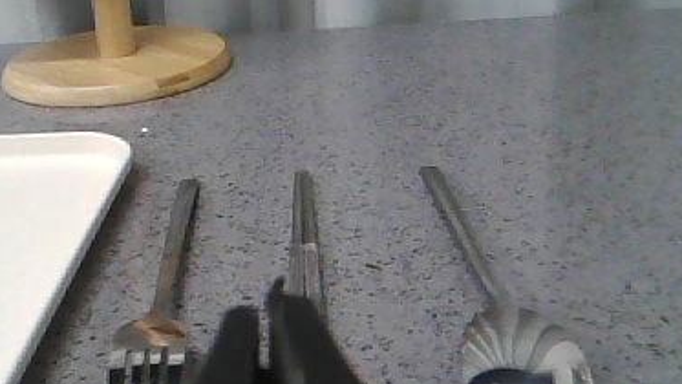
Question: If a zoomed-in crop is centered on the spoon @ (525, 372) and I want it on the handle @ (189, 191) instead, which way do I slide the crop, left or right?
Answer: Left

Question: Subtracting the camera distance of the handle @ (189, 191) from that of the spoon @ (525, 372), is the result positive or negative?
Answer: Negative

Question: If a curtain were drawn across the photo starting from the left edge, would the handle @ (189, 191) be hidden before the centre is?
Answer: Yes

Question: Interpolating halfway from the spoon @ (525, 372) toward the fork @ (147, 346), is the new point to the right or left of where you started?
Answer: Left

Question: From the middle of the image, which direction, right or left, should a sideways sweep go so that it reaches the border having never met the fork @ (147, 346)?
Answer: Right

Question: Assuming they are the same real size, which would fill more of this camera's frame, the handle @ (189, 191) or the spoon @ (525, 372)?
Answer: The spoon

